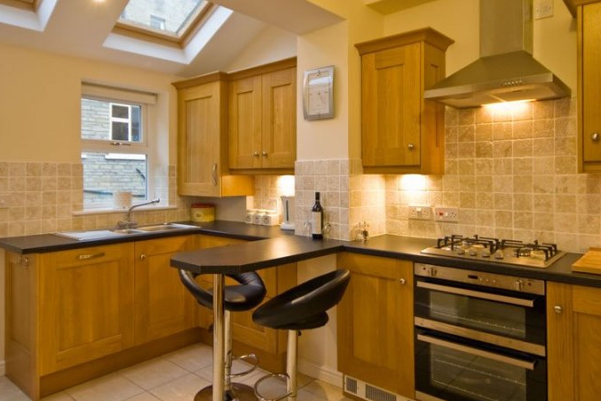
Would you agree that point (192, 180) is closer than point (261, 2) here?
No

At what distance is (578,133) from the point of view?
2.18 meters

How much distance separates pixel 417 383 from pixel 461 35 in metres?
2.06

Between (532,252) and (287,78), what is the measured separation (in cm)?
199

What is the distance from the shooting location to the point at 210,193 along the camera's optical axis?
3774 mm

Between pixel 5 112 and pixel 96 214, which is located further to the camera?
pixel 96 214

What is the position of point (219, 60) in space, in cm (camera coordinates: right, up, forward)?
(-72, 125, 399)

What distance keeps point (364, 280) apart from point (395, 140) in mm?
880

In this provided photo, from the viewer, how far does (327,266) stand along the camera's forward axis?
2810mm

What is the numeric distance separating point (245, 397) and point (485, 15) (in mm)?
2635

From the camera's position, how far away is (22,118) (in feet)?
10.0

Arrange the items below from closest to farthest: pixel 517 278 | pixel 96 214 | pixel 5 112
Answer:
1. pixel 517 278
2. pixel 5 112
3. pixel 96 214

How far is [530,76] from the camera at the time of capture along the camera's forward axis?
216 cm

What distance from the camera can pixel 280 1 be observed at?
257 cm

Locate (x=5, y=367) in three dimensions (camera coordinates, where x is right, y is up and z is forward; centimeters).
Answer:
(-199, -113, 290)

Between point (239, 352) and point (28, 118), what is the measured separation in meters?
2.27

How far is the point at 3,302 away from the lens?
9.63 feet

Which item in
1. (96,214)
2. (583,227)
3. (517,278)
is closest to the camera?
(517,278)

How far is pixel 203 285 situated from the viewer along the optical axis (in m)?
3.31

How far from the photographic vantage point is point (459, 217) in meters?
2.84

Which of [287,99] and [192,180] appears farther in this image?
[192,180]

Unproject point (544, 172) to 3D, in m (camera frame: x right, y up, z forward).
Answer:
(1.34, 0.15, 2.56)

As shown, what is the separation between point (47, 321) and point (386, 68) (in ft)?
8.45
